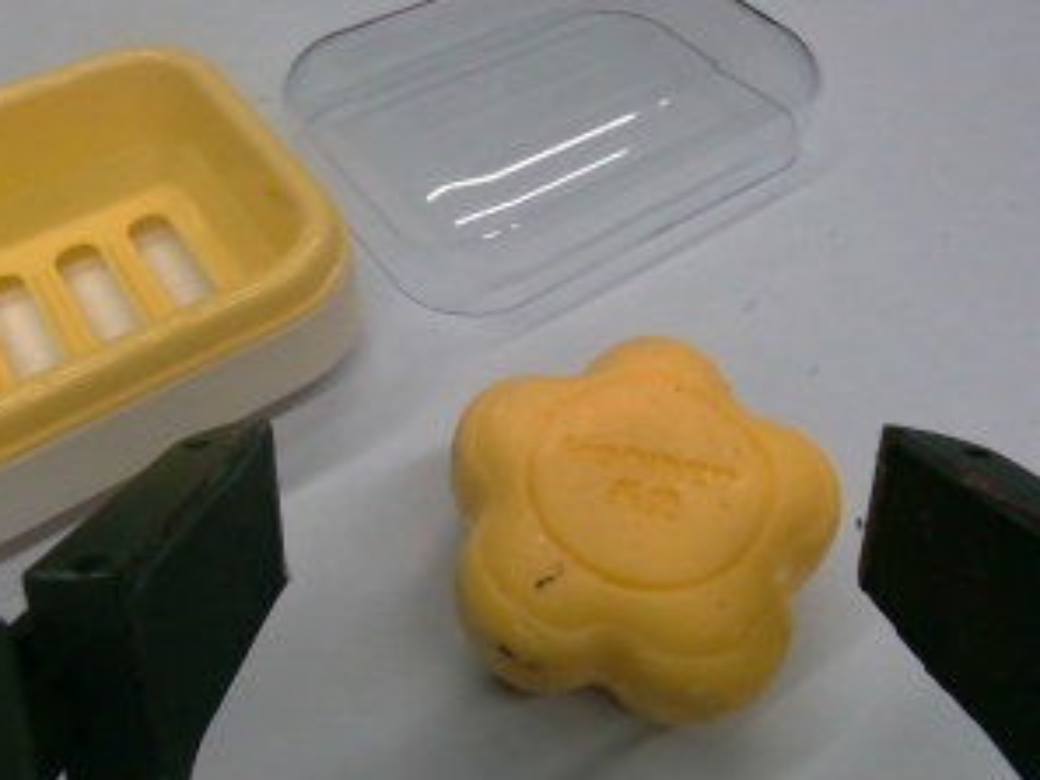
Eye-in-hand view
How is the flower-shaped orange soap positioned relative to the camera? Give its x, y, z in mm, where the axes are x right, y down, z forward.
(21, 15, 111)
